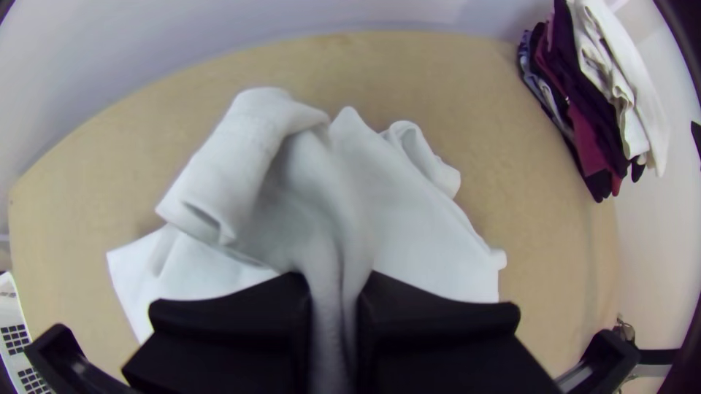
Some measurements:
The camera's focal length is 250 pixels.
Q1. Which is closer: the surface at column 279, row 21, the surface at column 454, row 331?
A1. The surface at column 454, row 331.

Q2. Distance between the surface at column 153, row 176 and the surface at column 279, row 21 please
(in centimeters)
A2. 23.4 cm.

Q3. I need to know: is the surface at column 541, row 285 nearer the camera than the surface at column 153, row 176 is? Answer yes or no.
A3. No.

Q4. Distance from the surface at column 454, row 331 to the surface at column 362, row 113 (centimeters)?
A4. 22.0 cm.

Q5. how about the surface at column 253, row 335, is it farther than 2.8 cm from the camera
Answer yes or no.
A5. Yes.

Q6. Guess how far the surface at column 362, row 113 is from the lens. (in centimeters)
A6. 22.9 cm.

Q7. Along the viewing direction, how far away is the surface at column 420, row 355 (centimeters)?
A7. 3.9 cm.

